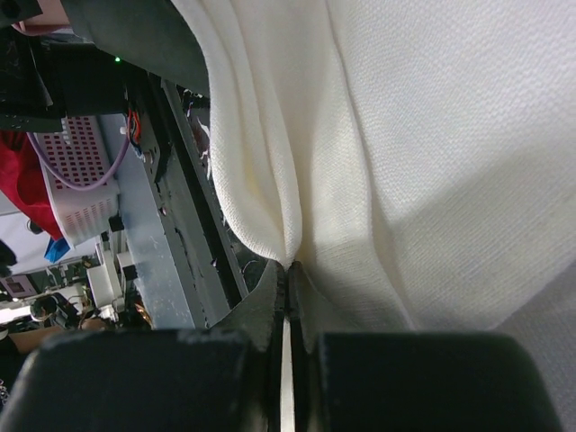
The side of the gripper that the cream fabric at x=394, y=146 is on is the right.
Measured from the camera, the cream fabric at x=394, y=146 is 3.9 inches away.
